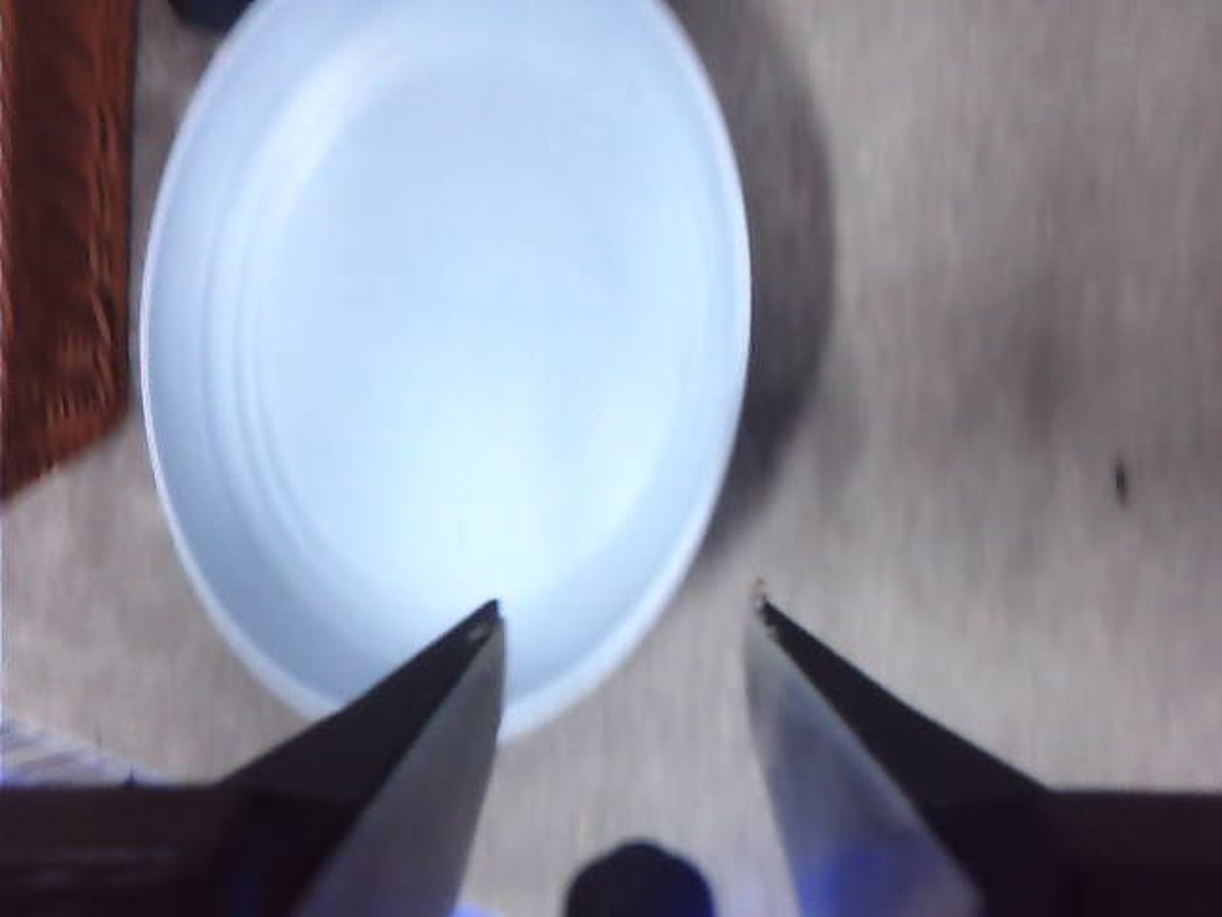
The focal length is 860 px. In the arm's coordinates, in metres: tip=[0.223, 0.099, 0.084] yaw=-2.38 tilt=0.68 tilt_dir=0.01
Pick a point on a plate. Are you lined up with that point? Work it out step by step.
Plate: at (447, 316)
Where the gripper would land if lowered vertically: (802, 616)
Gap right in the image ≈ -0.097 m
Gap up in the image ≈ 0.075 m
Image right, in the arm's axes = (cos(yaw), sin(yaw)) = (cos(-2.38), sin(-2.38)) = (-0.724, -0.690)
Image up, in the arm's axes = (-sin(yaw), cos(yaw)) = (0.690, -0.724)
Move = gap right × image right + gap up × image up = -0.097 × (-0.724, -0.690) + 0.075 × (0.690, -0.724) = (0.122, 0.013) m
Target = tip + move = (0.223, 0.099) + (0.122, 0.013) = (0.345, 0.112) m
Distance to move = √(0.122² + 0.013²) = 0.123 m
Lined up (within 0.02 m)? 0.123 ≥ 0.02, so no
